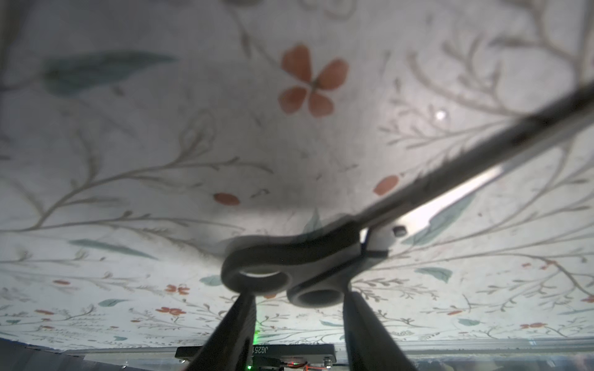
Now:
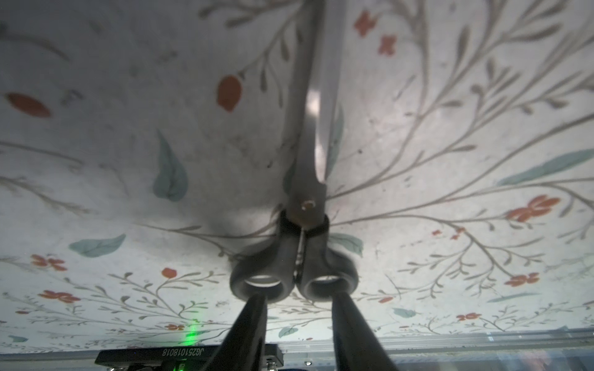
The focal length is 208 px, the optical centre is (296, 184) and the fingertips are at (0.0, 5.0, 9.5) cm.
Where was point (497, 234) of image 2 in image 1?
[587, 265]
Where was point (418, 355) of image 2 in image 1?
[469, 355]
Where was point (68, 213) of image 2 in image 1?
[213, 259]
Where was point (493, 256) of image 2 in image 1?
[577, 280]
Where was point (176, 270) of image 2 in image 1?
[277, 293]
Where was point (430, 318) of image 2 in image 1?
[492, 326]
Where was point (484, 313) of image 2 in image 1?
[550, 323]
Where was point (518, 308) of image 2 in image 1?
[587, 319]
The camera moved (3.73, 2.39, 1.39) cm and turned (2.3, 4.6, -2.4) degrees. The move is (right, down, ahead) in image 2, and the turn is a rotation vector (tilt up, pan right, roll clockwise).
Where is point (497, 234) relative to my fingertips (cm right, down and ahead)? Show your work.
Match in image 1: (587, 265)
Lens distortion: small
Without the rotation = (587, 265) rotated by (-2.3, -4.6, 2.4) degrees = (543, 277)
Parallax in x = 543 - 497 = 46 px
Pixels from centre = 543 - 296 = 247 px
Depth = (focal length · move right - pixels from centre · move ahead) / parallax = (208 · 3.73 - 247 · 1.39) / 46 = (775.84 - 343.33) / 46 = 432.51 / 46 = 9.4 cm
Right of the camera ≈ 9.1 cm
Down from the camera ≈ 2.1 cm
Offset = (right, down, depth) - fingertips = (9.1, 2.1, 9.4) - (0.0, 5.0, 9.5) = (9.1, -2.9, -0.1) cm
If I closed now, would that point be between the fingertips? no
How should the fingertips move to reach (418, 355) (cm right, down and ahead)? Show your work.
Match in image 1: (469, 355)
Lens distortion: small
Without the rotation = (469, 355) rotated by (-2.3, -4.6, 2.4) degrees = (441, 365)
Parallax in x = 441 - 418 = 23 px
Pixels from centre = 441 - 296 = 145 px
Depth = (focal length · move right - pixels from centre · move ahead) / parallax = (208 · 3.73 - 145 · 1.39) / 23 = (775.84 - 201.55) / 23 = 574.29 / 23 = 25.0 cm
Right of the camera ≈ 14.7 cm
Down from the camera ≈ 19.2 cm
Offset = (right, down, depth) - fingertips = (14.7, 19.2, 25.0) - (0.0, 5.0, 9.5) = (14.7, 14.2, 15.5) cm
If I closed now, would that point be between the fingertips? no
